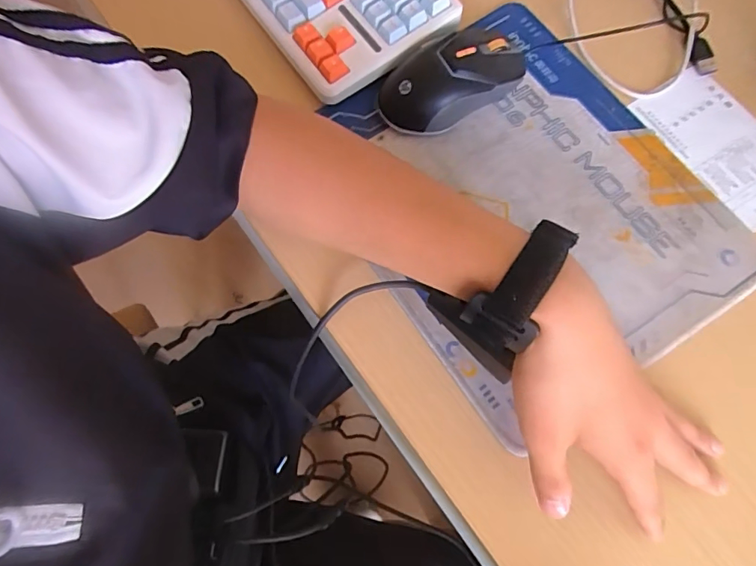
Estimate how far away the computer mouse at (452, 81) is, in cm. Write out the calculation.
Edges: (383, 120), (513, 43)
True size ≈ 11.8 cm
Size in the image = √((513 − 383)² + (120 − 43)²) = 151 px
Focal length ≈ 470 px
Depth = focal length × true size ÷ size in the image = 470 × 11.8 ÷ 151 = 36.7 cm
